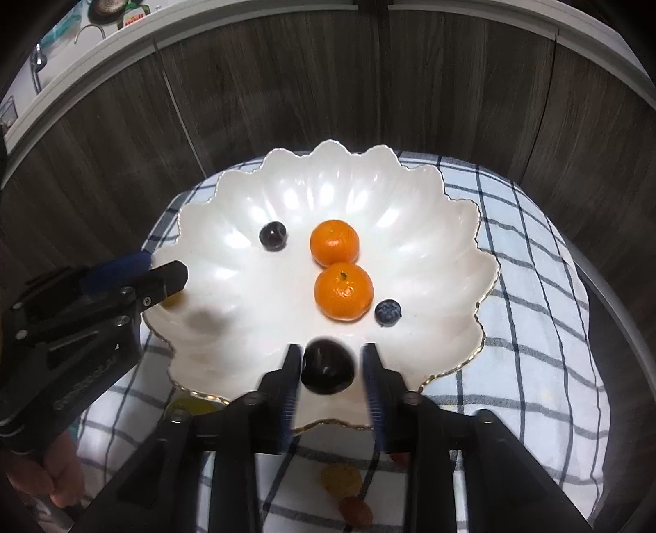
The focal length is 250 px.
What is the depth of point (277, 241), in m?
0.246
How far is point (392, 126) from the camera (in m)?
0.522
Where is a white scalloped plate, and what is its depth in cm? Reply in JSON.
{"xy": [431, 230], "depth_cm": 22.2}
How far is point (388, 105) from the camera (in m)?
0.483
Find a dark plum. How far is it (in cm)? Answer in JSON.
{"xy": [328, 367], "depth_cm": 10.9}
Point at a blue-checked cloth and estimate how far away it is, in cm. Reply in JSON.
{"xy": [533, 287], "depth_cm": 20.1}
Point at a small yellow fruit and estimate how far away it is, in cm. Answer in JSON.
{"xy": [340, 480], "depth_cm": 12.6}
